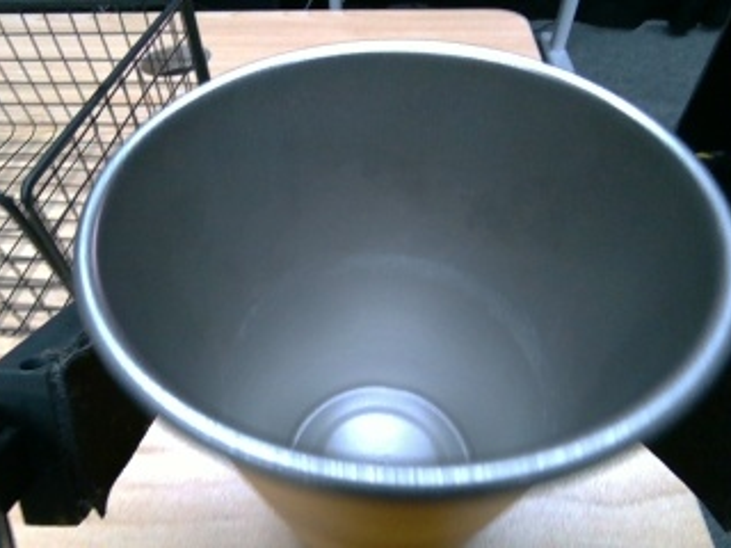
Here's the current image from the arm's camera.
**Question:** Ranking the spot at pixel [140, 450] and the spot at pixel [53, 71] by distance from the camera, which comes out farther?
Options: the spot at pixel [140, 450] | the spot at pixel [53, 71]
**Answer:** the spot at pixel [53, 71]

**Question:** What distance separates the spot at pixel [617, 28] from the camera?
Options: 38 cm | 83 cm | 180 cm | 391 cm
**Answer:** 180 cm

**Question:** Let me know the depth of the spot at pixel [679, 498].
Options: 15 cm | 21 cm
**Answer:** 15 cm

